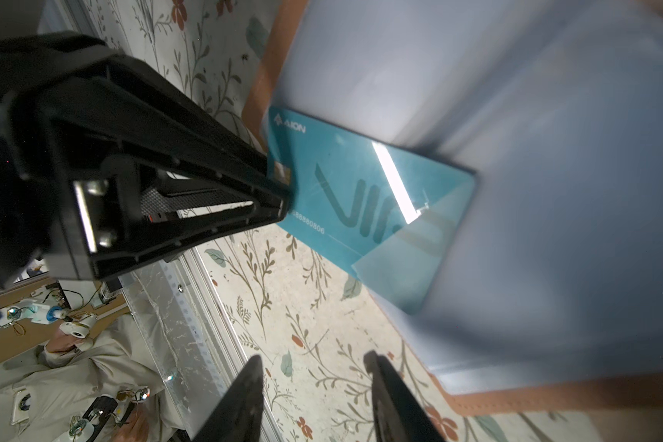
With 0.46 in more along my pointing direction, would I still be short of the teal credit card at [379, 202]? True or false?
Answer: True
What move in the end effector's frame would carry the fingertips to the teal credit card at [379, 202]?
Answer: 2.1 cm right, 5.2 cm up and 2.6 cm forward
